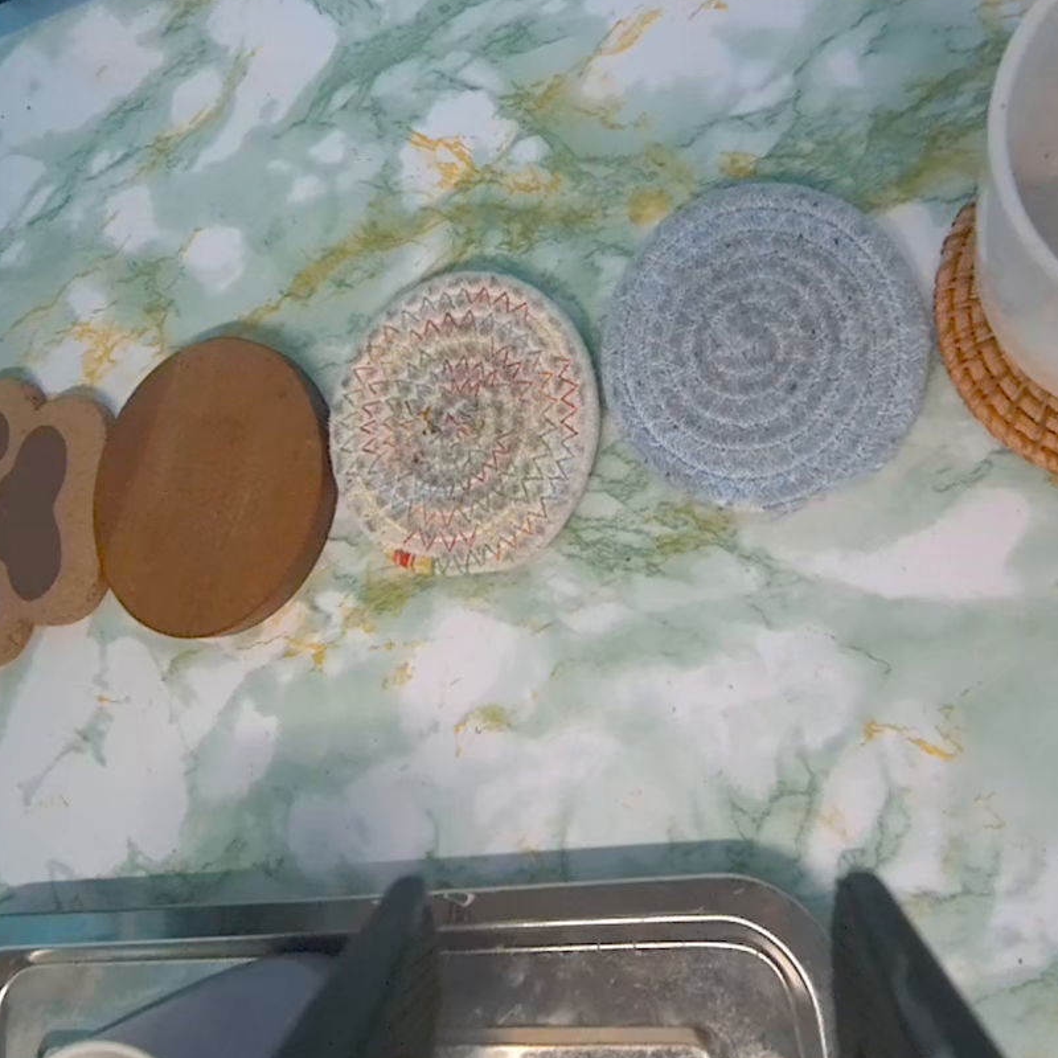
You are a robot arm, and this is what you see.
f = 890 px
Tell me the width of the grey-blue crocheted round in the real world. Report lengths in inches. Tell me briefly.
About 4.2 inches.
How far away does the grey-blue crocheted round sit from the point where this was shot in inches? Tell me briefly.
Around 11.5 inches.
